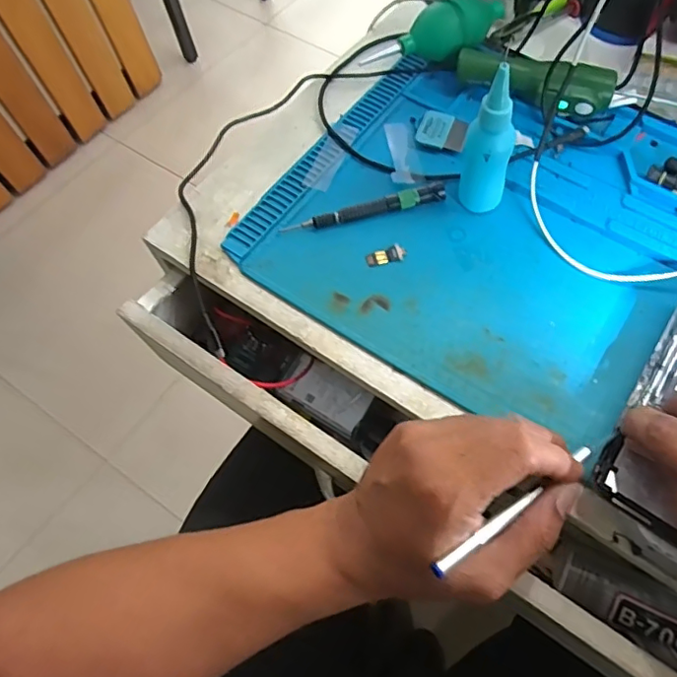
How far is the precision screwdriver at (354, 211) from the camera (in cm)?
43.8
